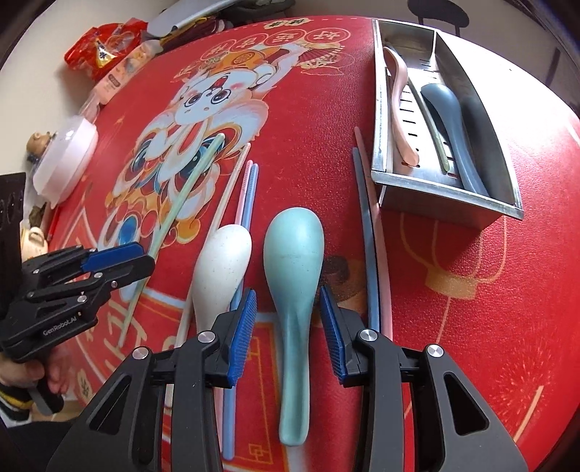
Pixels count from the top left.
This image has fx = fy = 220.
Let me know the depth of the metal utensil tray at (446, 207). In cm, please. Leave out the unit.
10.3
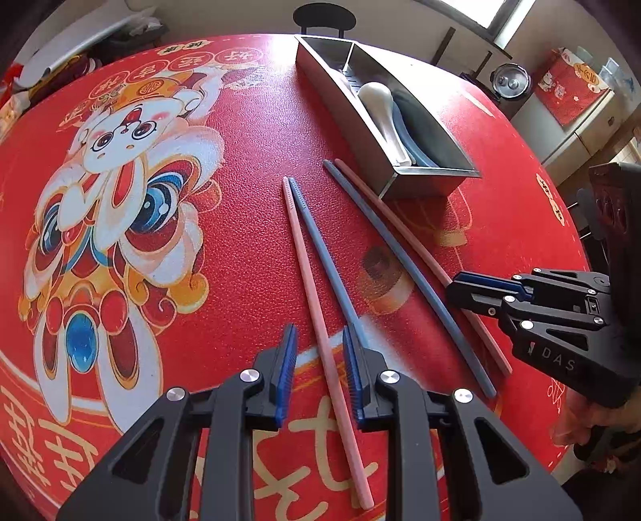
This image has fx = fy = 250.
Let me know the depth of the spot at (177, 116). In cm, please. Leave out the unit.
17.7
